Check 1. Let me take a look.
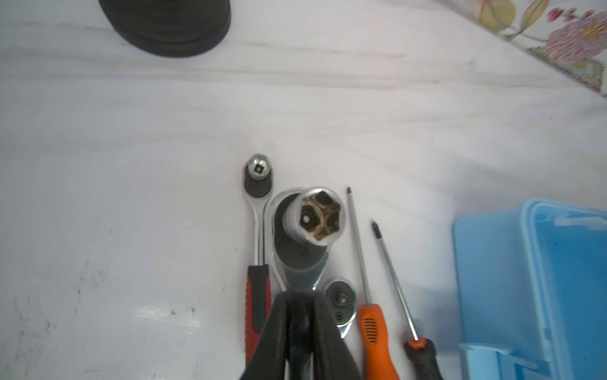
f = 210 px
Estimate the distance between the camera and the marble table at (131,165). about 17 cm
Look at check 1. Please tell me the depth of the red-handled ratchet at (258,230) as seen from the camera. about 18 cm
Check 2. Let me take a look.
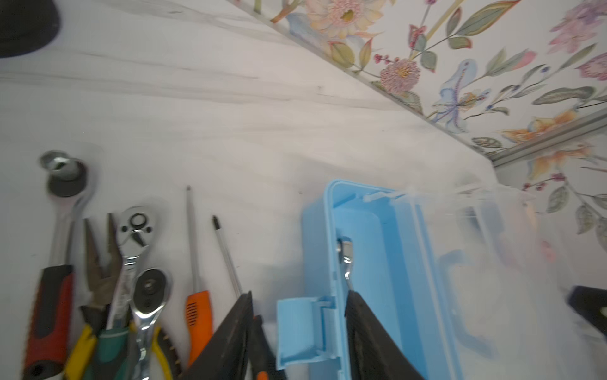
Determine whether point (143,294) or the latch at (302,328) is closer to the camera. point (143,294)
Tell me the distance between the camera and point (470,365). about 33 cm
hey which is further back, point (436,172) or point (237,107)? point (436,172)
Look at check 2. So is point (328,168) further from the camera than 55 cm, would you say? no
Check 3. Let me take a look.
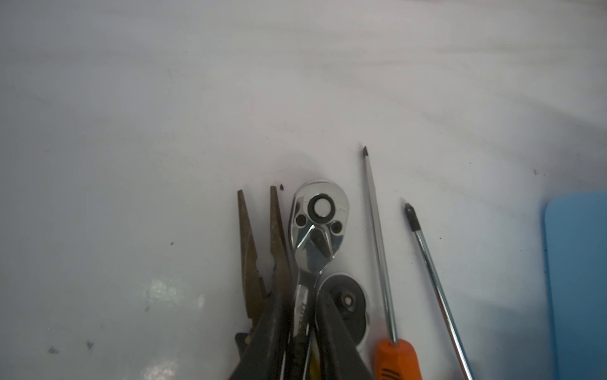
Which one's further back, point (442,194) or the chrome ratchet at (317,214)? point (442,194)
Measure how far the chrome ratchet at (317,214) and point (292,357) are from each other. about 5 cm
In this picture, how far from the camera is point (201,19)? about 13 cm
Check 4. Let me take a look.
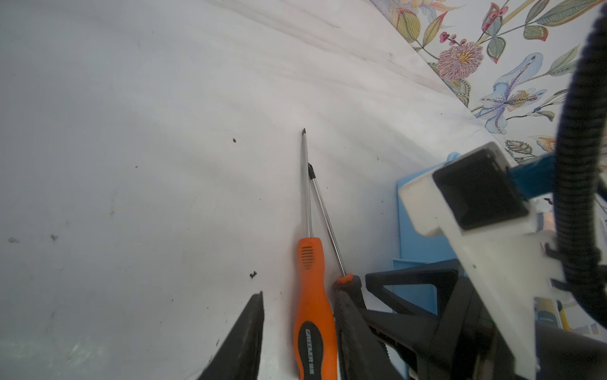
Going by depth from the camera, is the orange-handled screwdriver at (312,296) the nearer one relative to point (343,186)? yes
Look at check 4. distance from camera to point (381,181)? about 27 cm
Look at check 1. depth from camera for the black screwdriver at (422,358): about 18 cm
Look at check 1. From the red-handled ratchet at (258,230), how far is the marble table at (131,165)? about 11 cm
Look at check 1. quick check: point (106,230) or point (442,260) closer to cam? point (106,230)
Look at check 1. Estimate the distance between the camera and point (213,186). about 19 cm
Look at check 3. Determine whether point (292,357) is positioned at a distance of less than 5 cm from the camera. no
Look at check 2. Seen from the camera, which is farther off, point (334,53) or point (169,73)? point (334,53)
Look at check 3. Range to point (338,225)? about 10 cm
